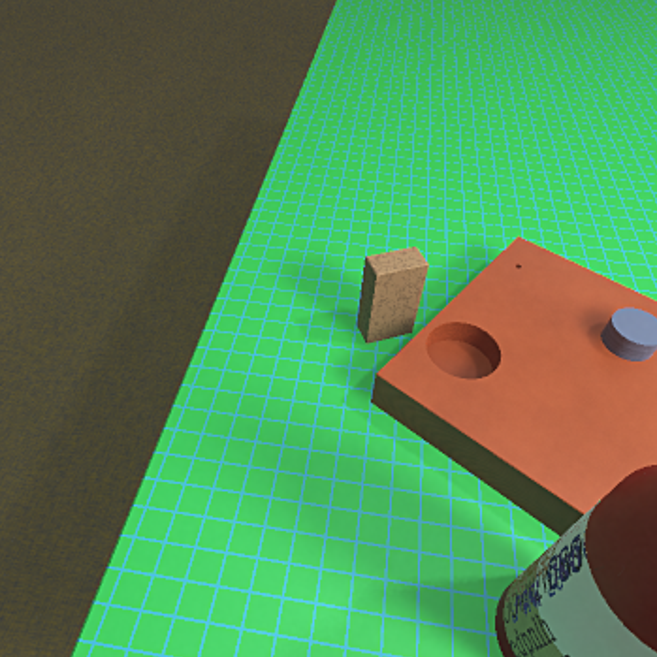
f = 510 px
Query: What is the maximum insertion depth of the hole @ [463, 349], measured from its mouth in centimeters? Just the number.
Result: 1.9
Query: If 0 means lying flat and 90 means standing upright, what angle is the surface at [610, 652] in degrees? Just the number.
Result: 90
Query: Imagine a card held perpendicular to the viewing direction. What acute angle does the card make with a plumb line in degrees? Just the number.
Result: 47
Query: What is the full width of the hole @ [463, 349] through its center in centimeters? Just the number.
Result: 5.0
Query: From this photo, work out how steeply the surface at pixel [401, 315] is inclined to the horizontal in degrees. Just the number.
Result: 90
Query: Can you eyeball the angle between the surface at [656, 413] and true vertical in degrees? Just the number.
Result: 90
